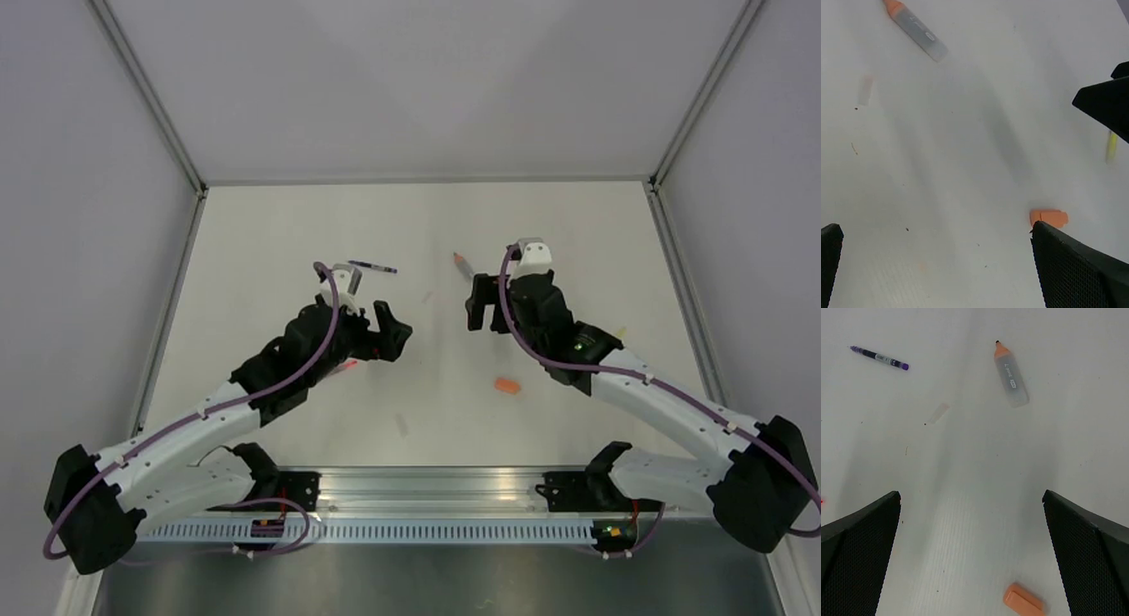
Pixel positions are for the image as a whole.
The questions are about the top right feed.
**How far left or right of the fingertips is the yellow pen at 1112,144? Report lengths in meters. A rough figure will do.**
Right: 0.27 metres

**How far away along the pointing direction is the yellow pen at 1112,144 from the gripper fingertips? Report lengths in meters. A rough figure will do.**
0.28 metres

